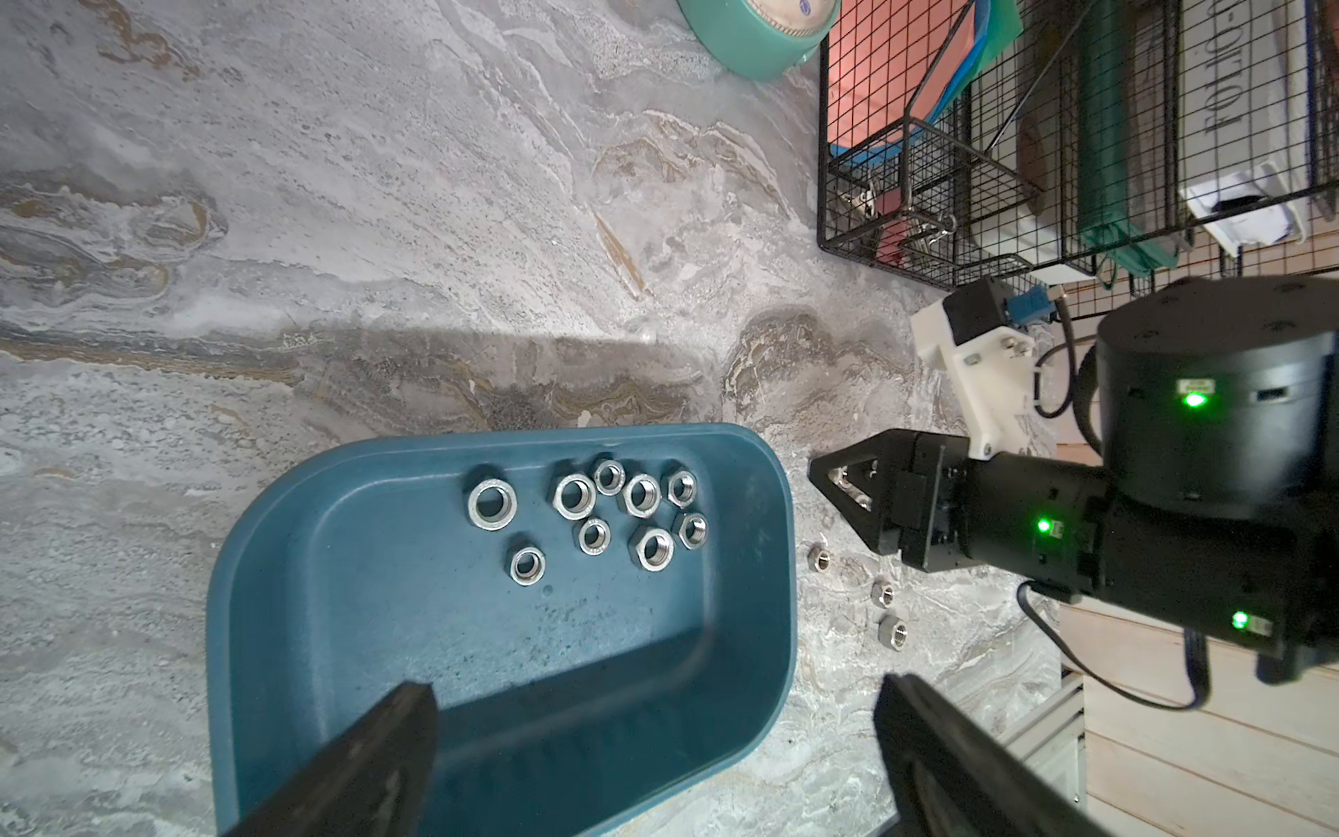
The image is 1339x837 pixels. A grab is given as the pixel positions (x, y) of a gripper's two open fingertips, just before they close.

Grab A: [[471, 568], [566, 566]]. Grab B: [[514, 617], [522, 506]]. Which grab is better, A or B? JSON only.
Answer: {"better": "A", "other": "blocked"}

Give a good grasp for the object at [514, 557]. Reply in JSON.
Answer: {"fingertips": [[492, 594], [550, 529]]}

